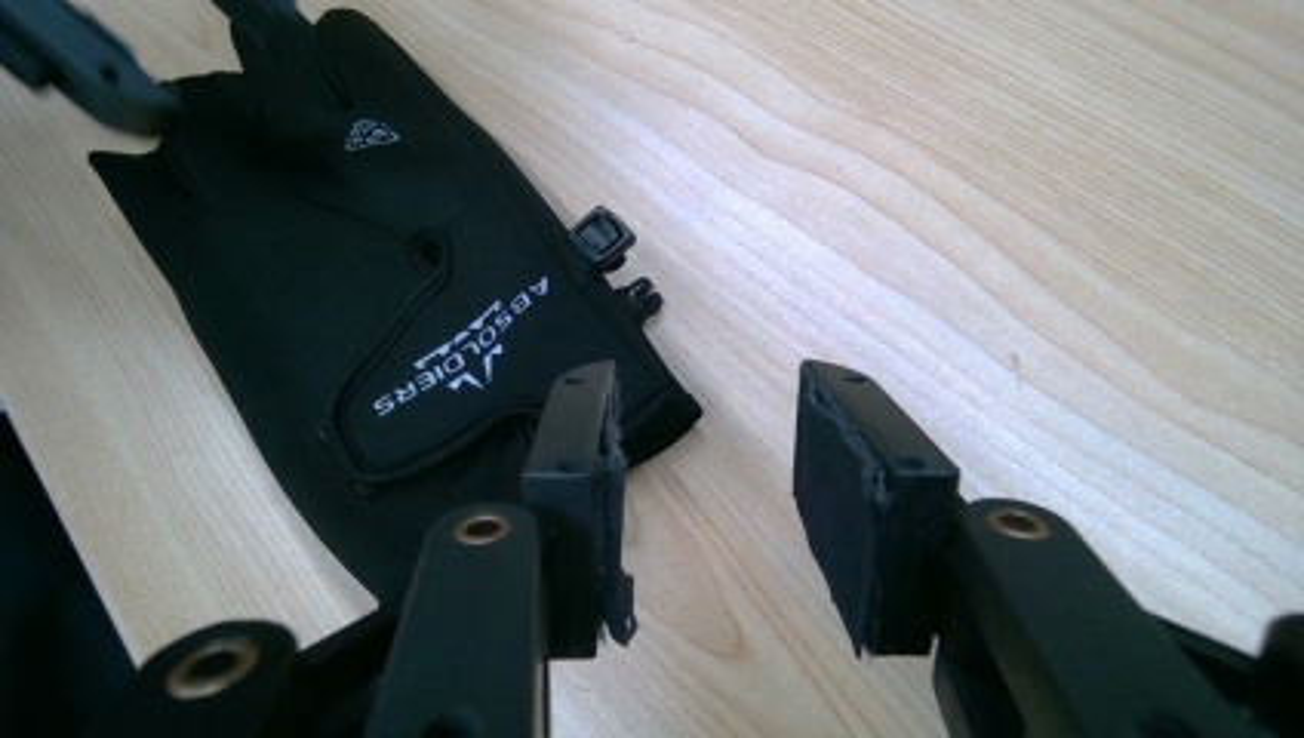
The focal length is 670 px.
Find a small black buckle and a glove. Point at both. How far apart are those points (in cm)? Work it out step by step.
Small black buckle: at (604, 238), depth ≈ 16.7 cm
Glove: at (395, 296), depth ≈ 17.0 cm
Offset across the image ≈ 5.5 cm
Depth offset = 17.0 - 16.7 = 0.3 cm
Distance = √(offset across the image² + depth offset²) = √(5.5² + 0.3²) = 5.5 cm
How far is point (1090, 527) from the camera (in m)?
0.157
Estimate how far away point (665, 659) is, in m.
0.159
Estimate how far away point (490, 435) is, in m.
0.156
